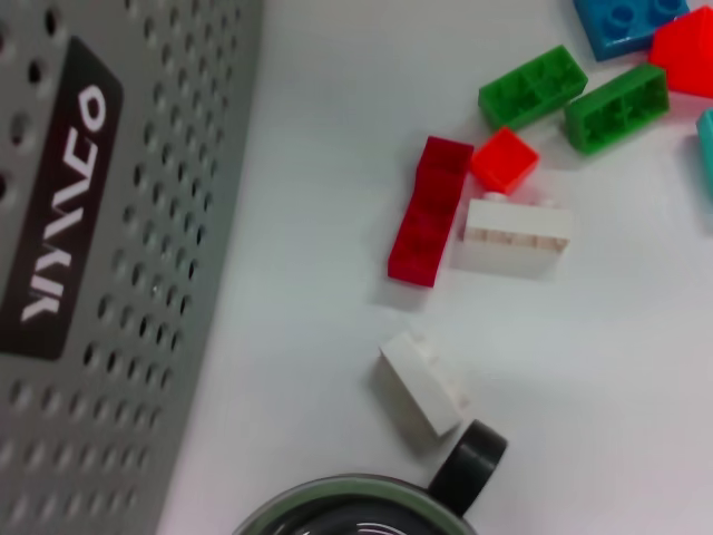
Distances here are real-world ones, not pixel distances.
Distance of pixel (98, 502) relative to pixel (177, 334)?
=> 4.8 cm
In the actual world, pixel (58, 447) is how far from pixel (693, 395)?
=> 17.2 cm
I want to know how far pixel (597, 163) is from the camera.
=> 22.5 cm
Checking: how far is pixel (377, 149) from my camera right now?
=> 23.4 cm
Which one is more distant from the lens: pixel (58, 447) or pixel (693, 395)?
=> Pixel (693, 395)
